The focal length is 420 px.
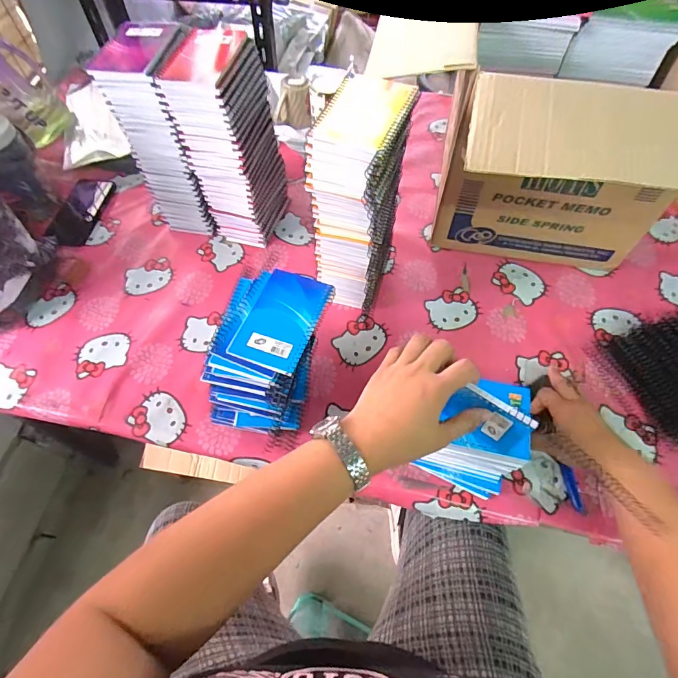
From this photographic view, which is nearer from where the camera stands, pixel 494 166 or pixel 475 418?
pixel 475 418

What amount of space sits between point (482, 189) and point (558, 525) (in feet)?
1.52

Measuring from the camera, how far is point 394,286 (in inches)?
27.71

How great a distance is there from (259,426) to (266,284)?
18.4 cm

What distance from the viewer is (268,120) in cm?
66.3

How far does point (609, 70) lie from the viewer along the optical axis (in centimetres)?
62.2

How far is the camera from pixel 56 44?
1.02 meters

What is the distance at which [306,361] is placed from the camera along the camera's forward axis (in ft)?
1.85

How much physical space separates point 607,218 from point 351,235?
37.8 centimetres

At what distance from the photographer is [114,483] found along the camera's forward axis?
47.56 inches

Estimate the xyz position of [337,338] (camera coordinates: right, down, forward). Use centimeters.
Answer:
(-0.3, -0.1, 65.4)

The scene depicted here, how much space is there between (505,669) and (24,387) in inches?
27.97

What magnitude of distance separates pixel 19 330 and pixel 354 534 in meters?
0.90

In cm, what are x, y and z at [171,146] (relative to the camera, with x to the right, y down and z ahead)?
(-24.7, -28.4, 62.3)

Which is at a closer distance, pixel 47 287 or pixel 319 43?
pixel 47 287

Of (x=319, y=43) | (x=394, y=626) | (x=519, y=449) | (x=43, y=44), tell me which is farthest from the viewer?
(x=319, y=43)

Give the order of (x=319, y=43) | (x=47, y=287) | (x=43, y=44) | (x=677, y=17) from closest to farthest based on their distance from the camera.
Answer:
(x=677, y=17) < (x=47, y=287) < (x=43, y=44) < (x=319, y=43)

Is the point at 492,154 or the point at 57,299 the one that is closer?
the point at 492,154

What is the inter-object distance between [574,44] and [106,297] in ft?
2.67

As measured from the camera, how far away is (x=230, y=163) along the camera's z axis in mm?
615

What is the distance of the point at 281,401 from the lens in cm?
51.0

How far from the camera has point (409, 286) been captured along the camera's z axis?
70.2 centimetres

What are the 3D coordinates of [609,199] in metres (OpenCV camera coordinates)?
(0.378, -0.194, 0.588)
